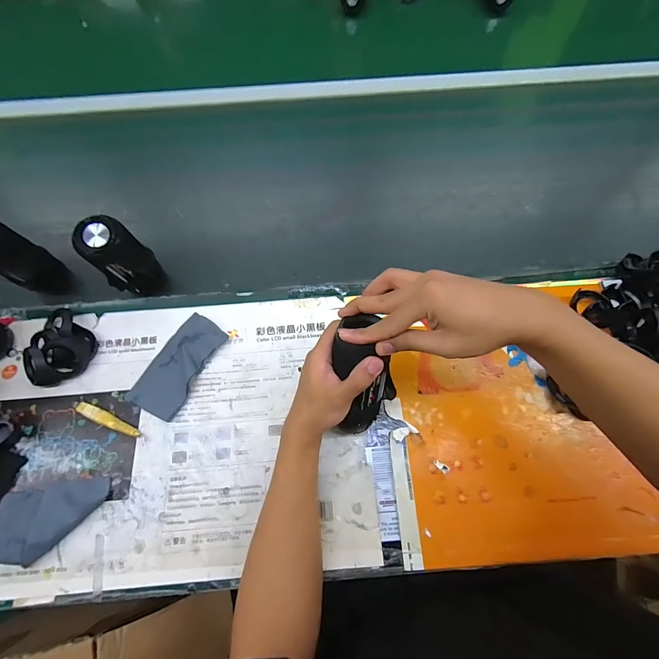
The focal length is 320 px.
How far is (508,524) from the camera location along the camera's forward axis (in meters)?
0.404

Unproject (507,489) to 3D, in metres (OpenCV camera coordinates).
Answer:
(0.230, 0.207, 0.420)

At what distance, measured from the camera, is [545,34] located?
1238mm

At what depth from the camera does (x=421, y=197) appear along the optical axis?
0.624 m

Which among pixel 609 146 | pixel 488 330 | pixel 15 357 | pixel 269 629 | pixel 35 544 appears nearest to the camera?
pixel 488 330

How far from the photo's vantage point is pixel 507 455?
435 mm

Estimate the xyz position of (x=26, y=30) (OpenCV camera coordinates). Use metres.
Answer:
(-0.969, -0.958, 1.038)

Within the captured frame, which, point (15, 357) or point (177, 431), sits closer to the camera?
point (177, 431)

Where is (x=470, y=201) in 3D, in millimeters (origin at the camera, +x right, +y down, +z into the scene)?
(263, -238, 604)

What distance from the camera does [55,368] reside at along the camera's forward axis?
466mm

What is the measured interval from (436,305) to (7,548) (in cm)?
58.1

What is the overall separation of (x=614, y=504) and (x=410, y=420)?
0.274 meters

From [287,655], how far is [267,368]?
1.032 feet

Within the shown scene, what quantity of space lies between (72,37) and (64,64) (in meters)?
0.104

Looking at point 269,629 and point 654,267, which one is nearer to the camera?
point 269,629

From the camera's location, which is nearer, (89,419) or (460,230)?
(89,419)

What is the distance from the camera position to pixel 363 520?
408 millimetres

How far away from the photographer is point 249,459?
0.442 m

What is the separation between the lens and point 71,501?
41.7 centimetres

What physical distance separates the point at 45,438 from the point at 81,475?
8.2 centimetres

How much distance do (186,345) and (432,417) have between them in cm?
37.8

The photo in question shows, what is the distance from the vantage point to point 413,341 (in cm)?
31.6

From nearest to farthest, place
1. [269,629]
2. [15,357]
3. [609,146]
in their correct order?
[269,629] < [15,357] < [609,146]
